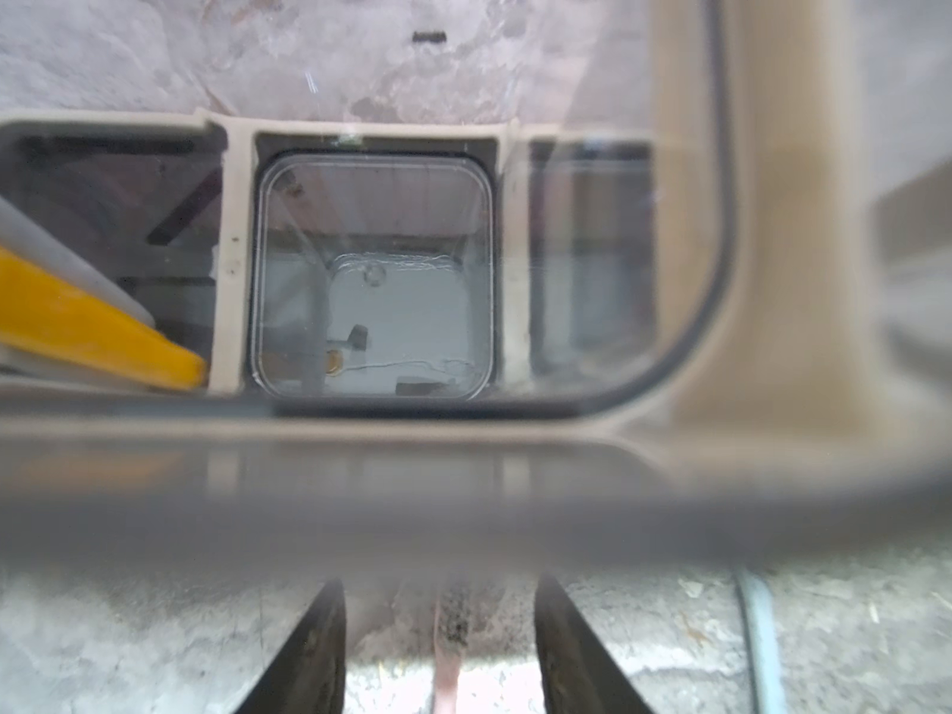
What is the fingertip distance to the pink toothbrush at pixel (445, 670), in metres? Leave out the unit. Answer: 0.034
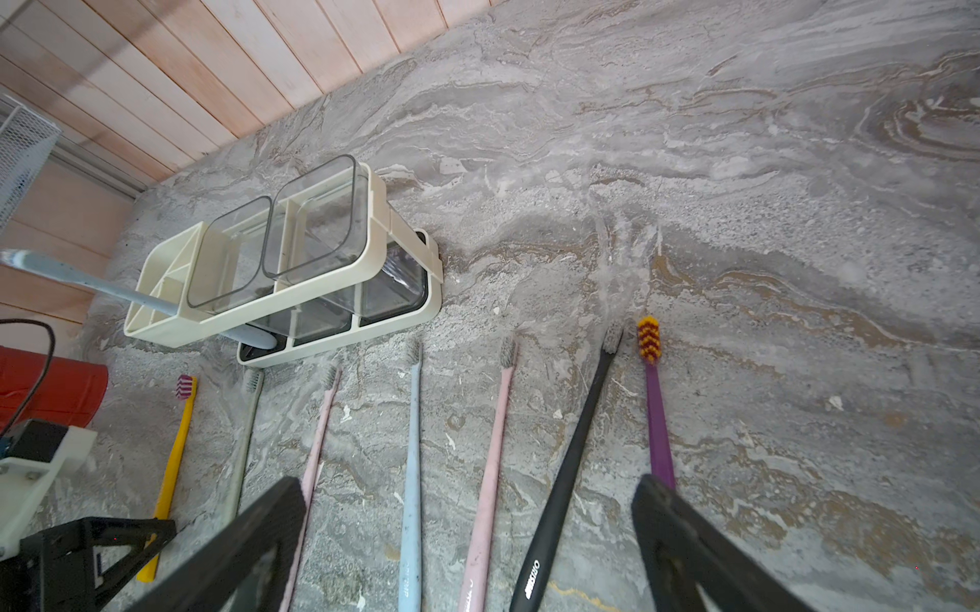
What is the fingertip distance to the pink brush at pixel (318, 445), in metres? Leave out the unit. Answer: 0.250
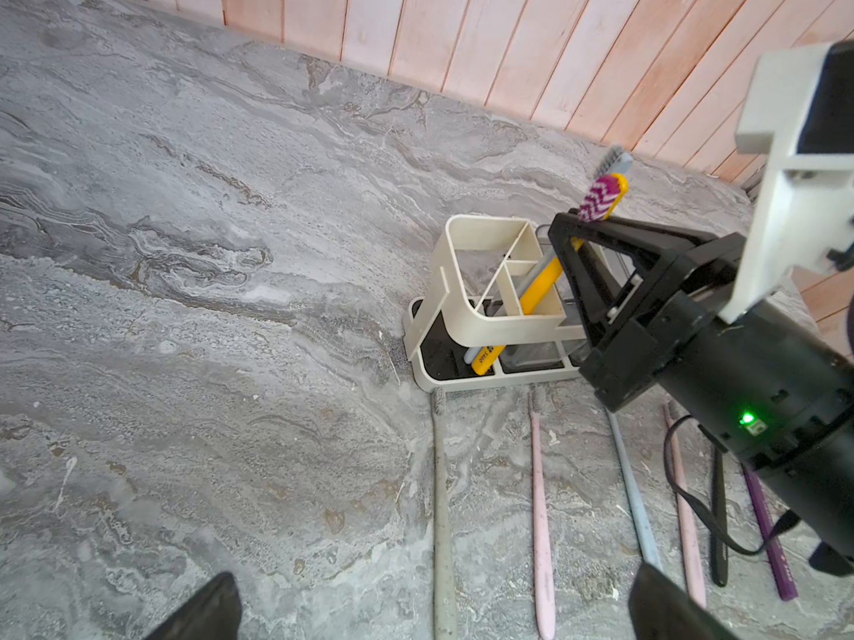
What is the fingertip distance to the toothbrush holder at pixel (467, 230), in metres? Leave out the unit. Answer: 0.219
